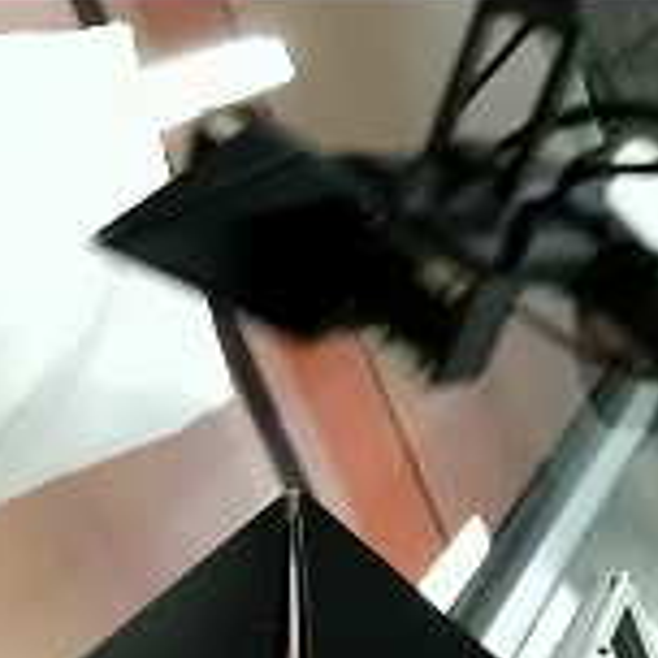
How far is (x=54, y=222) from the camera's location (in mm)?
523

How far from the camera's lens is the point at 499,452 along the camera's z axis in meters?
0.894

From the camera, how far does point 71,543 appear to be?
0.501 metres

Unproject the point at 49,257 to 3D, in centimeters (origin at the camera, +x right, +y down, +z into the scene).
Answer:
(-13.9, -3.6, 51.6)

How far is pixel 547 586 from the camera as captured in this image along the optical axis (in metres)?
0.881

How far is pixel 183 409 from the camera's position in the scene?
1.910 ft

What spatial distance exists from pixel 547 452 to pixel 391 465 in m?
0.269

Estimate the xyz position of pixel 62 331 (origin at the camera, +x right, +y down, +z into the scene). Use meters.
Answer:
(-0.133, 0.001, 0.517)

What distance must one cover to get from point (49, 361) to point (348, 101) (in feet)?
1.160

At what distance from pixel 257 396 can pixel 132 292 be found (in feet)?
0.391

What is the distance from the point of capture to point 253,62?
68.5cm

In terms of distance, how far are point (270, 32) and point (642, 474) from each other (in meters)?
0.649

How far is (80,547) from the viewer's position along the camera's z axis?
0.505m

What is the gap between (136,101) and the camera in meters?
0.588

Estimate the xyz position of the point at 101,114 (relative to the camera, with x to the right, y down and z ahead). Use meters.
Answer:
(-0.123, -0.116, 0.563)

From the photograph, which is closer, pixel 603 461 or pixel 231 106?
pixel 231 106

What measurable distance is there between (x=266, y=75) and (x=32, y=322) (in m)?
0.272

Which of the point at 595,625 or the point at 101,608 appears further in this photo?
the point at 595,625

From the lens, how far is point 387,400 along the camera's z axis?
0.764 meters

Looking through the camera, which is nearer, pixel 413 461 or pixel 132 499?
pixel 132 499

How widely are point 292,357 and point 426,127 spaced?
27.6 cm
